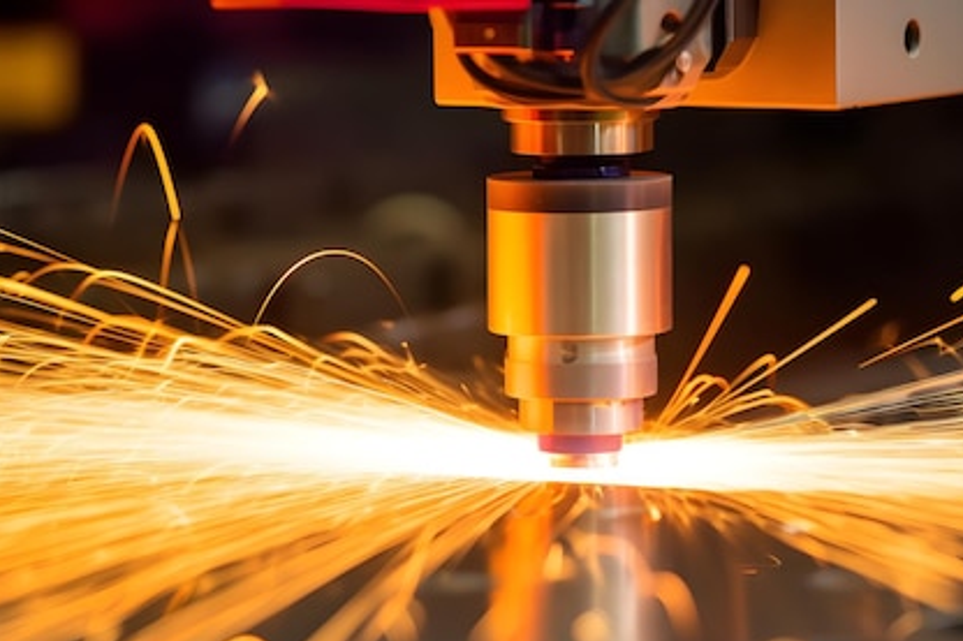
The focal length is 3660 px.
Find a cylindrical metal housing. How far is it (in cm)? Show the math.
Location: (579, 299)
Opposite edges: (579, 179), (582, 452)
Size in pixels = sqrt((582 - 579)**2 + (452 - 179)**2) = 273 px
Actual size ~ 9.0 cm
Distance = focal length * actual size / size in pixels = 3660 * 9.0 / 273 = 120.7 cm
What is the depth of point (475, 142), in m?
1.515
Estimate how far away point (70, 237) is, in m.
1.564
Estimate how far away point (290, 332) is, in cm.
153.2
